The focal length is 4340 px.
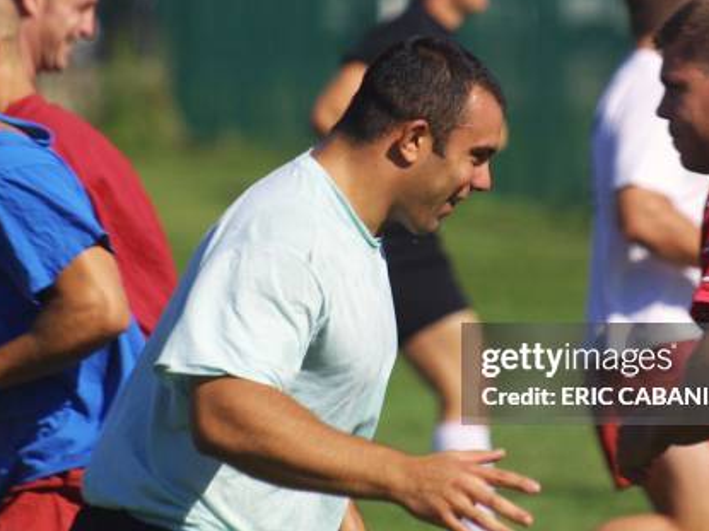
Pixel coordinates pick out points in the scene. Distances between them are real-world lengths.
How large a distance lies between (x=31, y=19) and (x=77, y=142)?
196cm

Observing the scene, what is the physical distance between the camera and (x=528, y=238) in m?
43.7

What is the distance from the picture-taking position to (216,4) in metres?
61.7

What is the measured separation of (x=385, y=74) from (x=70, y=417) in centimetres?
236

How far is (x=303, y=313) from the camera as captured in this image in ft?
27.7

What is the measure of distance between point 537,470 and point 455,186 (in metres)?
13.3

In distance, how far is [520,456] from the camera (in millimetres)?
22873

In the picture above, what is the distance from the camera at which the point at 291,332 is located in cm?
840

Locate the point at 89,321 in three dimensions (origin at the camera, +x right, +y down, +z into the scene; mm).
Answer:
(-634, 135, 10393)

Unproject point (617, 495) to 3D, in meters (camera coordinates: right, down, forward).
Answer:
(1.25, 1.10, 20.68)

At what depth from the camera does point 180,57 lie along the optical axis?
63694mm

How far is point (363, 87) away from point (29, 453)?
2.32 metres

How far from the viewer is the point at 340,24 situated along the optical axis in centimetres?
5594

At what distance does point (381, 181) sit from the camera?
8883mm

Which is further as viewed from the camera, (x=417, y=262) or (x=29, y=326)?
(x=417, y=262)

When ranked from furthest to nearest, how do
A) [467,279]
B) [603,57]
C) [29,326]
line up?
[603,57]
[467,279]
[29,326]

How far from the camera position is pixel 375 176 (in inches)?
350

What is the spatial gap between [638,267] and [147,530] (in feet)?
19.0

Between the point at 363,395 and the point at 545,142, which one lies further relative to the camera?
the point at 545,142

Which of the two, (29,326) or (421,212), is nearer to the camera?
(421,212)

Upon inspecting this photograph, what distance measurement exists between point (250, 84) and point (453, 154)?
51.3 m

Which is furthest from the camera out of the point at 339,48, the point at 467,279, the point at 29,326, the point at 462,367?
the point at 339,48

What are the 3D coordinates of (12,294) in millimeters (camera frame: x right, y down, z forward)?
(-856, 73, 10878)
